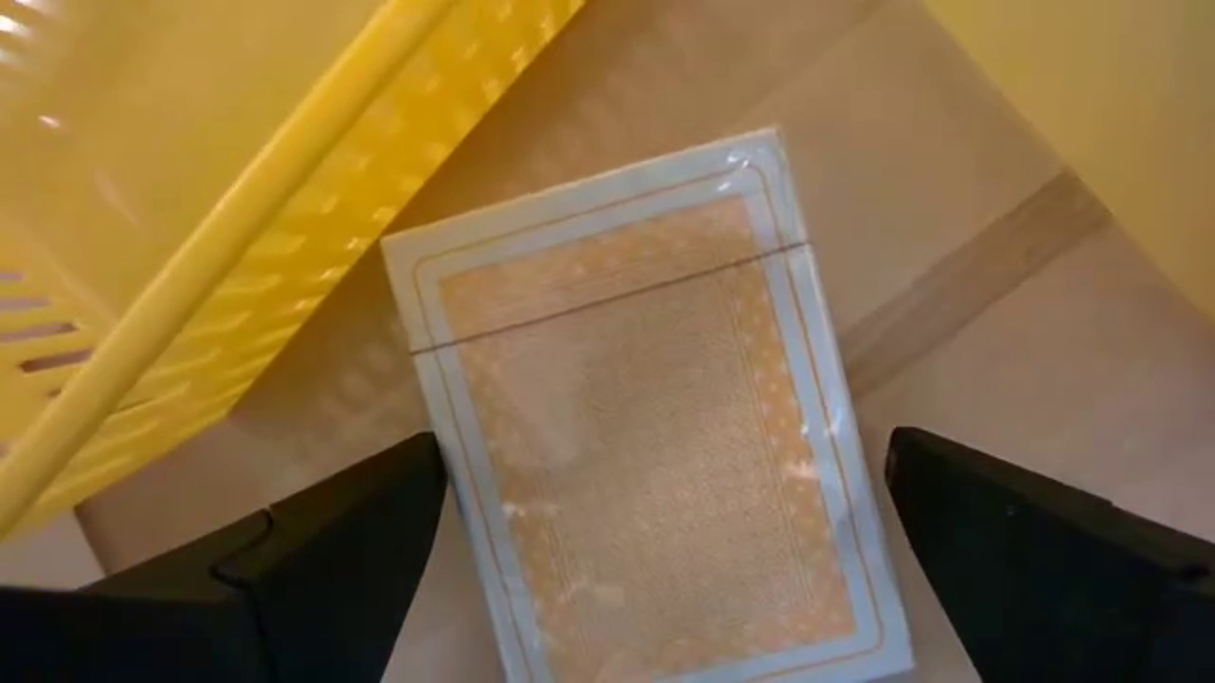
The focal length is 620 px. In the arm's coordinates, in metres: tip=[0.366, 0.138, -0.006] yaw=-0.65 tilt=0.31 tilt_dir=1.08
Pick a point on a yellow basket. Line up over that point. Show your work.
Yellow basket: pixel (226, 209)
Spot straight below the gripper: (669, 455)
Gap right in the picture ≈ -0.045 m
Gap up in the picture ≈ 0.036 m
Picture right, in the arm's axes = (cos(yaw), sin(yaw)) = (cos(-0.65), sin(-0.65)) = (0.796, -0.605)
Picture up, in the arm's axes = (-sin(yaw), cos(yaw)) = (0.605, 0.796)
Move = gap right · picture right + gap up · picture up = -0.045 · (0.796, -0.605) + 0.036 · (0.605, 0.796) = (-0.014, 0.056) m
Target = tip + move = (0.366, 0.138) + (-0.014, 0.056) = (0.352, 0.194) m
Length of the move = √((-0.014)² + 0.056²) = 0.058 m
Lined up before moving (within 0.02 m)? 0.058 ≥ 0.02, so no
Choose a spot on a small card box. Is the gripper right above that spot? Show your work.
Small card box: pixel (636, 418)
Spot straight below the gripper: (669, 455)
Gap right in the picture ≈ -0.005 m
Gap up in the picture ≈ 0.009 m
Picture right, in the arm's axes = (cos(yaw), sin(yaw)) = (cos(-0.65), sin(-0.65)) = (0.796, -0.605)
Picture up, in the arm's axes = (-sin(yaw), cos(yaw)) = (0.605, 0.796)
Move = gap right · picture right + gap up · picture up = -0.005 · (0.796, -0.605) + 0.009 · (0.605, 0.796) = (0.001, 0.010) m
Target = tip + move = (0.366, 0.138) + (0.001, 0.010) = (0.367, 0.148) m
Length of the move = √(0.001² + 0.010²) = 0.010 m
Lined up (within 0.02 m)? 0.010 < 0.02, so yes
